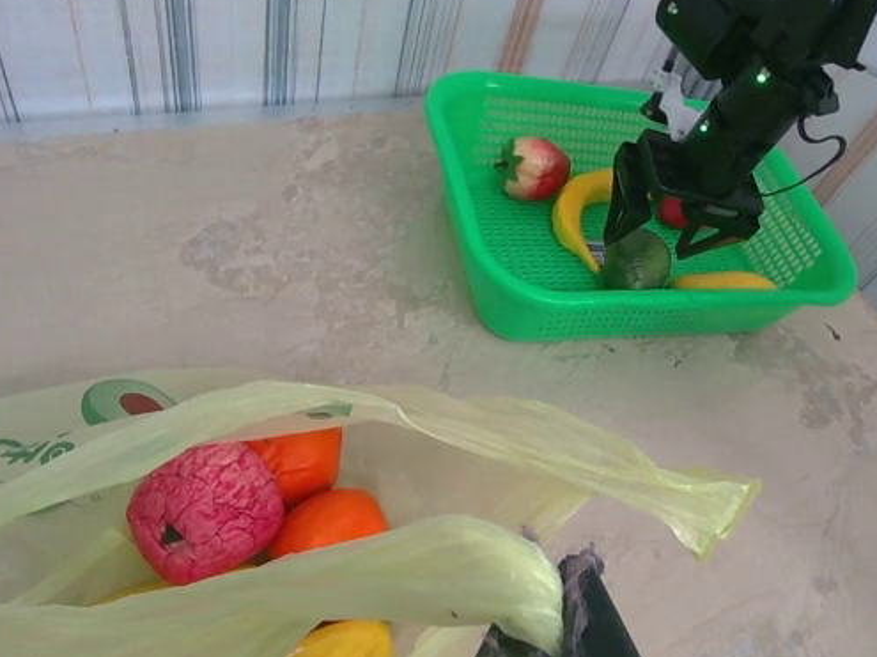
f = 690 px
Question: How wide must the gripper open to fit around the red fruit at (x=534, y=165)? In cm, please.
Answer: 6.6

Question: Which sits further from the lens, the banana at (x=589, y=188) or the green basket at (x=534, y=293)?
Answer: banana

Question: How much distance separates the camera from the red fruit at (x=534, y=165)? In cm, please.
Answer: 63.2

